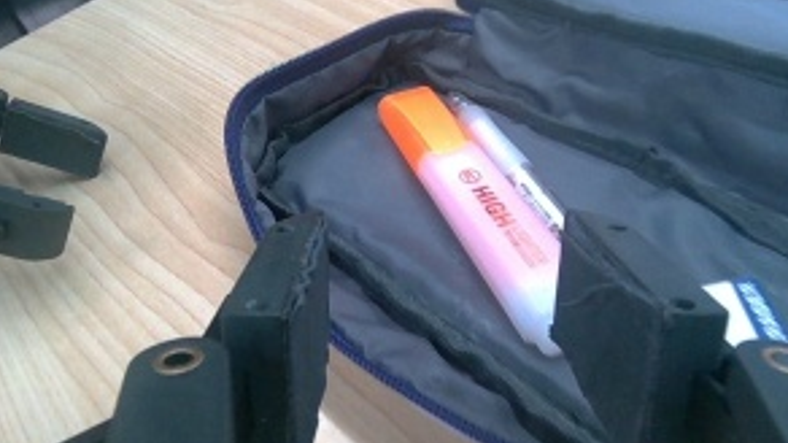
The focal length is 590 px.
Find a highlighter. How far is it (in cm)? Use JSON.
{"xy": [484, 230], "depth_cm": 18.1}
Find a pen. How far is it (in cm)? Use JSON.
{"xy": [514, 171], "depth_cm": 20.1}
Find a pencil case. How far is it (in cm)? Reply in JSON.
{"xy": [686, 74], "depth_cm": 19.4}
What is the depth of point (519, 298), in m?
0.165
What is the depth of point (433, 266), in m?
0.186
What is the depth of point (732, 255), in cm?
17.4
